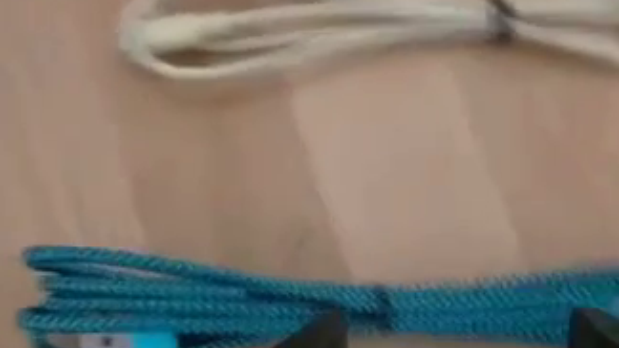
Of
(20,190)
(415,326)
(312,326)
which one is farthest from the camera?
(20,190)

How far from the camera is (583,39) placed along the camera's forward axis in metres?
0.18

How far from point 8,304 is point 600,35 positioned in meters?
0.18

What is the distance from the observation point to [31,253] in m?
0.17

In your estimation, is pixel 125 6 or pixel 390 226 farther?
pixel 125 6

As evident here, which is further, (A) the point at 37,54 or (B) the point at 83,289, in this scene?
(A) the point at 37,54

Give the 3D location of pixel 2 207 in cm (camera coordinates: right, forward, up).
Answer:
(-7.9, 17.4, -0.9)

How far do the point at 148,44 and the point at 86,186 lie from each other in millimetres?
42

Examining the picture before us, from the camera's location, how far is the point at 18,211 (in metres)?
0.17

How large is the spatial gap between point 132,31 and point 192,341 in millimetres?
88

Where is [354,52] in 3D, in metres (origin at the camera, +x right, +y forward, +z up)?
(0.014, 0.184, 0.035)

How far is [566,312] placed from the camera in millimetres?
153

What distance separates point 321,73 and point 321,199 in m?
0.04

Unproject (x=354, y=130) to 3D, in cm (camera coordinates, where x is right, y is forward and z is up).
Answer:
(1.3, 17.7, 1.2)

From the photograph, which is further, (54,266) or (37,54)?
(37,54)

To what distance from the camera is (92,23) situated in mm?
189

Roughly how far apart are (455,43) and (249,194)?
7.6cm

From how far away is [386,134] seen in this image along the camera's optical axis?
177 millimetres

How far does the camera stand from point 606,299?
15.3cm

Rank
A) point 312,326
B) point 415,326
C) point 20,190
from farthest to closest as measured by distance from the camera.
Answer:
point 20,190 → point 415,326 → point 312,326

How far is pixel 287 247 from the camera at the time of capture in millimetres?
168

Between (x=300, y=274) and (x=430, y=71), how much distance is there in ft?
0.23

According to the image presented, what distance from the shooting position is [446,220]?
16.9cm
